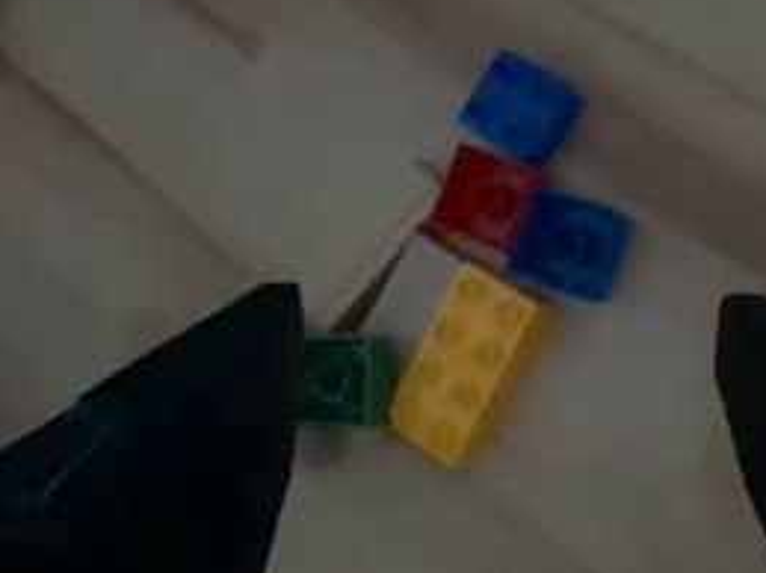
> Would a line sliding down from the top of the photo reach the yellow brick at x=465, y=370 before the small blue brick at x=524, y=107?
No.
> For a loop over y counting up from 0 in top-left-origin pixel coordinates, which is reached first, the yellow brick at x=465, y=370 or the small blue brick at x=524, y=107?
The small blue brick.
